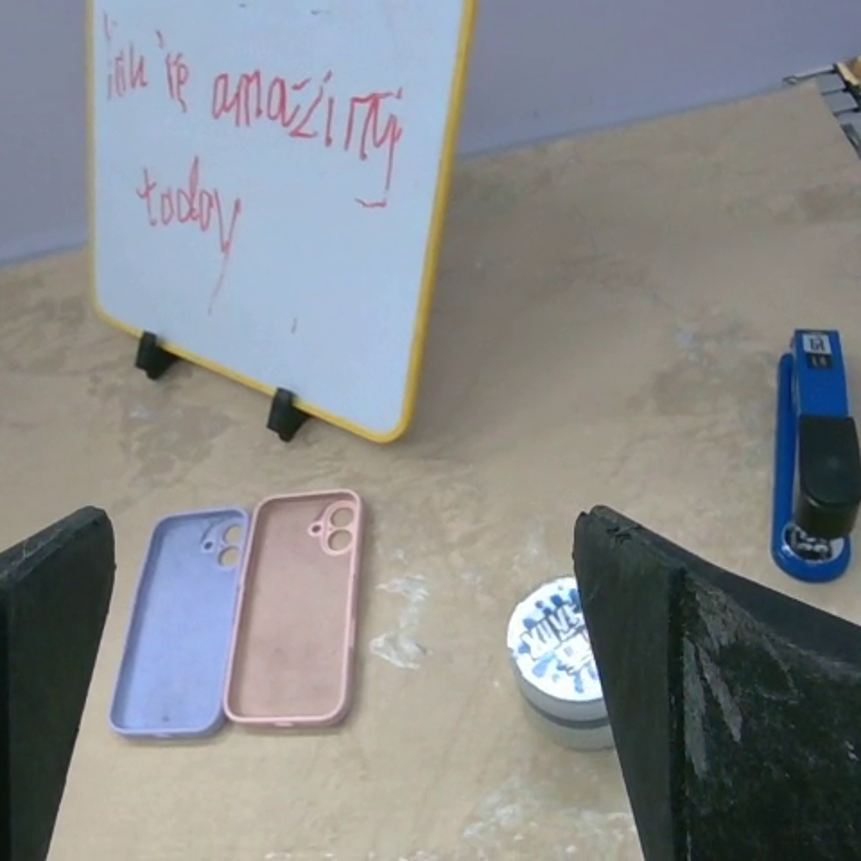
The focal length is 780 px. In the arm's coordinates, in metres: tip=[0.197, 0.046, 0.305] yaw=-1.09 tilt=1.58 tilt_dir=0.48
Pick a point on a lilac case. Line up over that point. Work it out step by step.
Lilac case: at (165, 707)
Spot straight below the gripper: (525, 848)
Error right in the image: about -0.202 m
Error up in the image: about 0.088 m
Image right, in the arm's axes = (cos(yaw), sin(yaw)) = (cos(-1.09), sin(-1.09)) = (0.462, -0.887)
Image up, in the arm's axes = (-sin(yaw), cos(yaw)) = (0.887, 0.462)
Move = error right * image right + error up * image up = -0.202 * (0.462, -0.887) + 0.088 * (0.887, 0.462) = (-0.015, 0.220) m
New position = tip + move = (0.197, 0.046) + (-0.015, 0.220) = (0.182, 0.266) m
Distance to move = sqrt((-0.015)^2 + 0.220^2) = 0.221 m
Lined up already (within 0.02 m)? 0.221 >= 0.02, so no
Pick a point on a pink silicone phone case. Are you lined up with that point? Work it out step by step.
Pink silicone phone case: at (296, 596)
Spot straight below the gripper: (525, 848)
Error right in the image: about -0.120 m
Error up in the image: about 0.150 m
Image right, in the arm's axes = (cos(yaw), sin(yaw)) = (cos(-1.09), sin(-1.09)) = (0.462, -0.887)
Image up, in the arm's axes = (-sin(yaw), cos(yaw)) = (0.887, 0.462)
Move = error right * image right + error up * image up = -0.120 * (0.462, -0.887) + 0.150 * (0.887, 0.462) = (0.078, 0.176) m
New position = tip + move = (0.197, 0.046) + (0.078, 0.176) = (0.275, 0.222) m
Distance to move = sqrt(0.078^2 + 0.176^2) = 0.193 m
Lined up (within 0.02 m)? 0.193 >= 0.02, so no
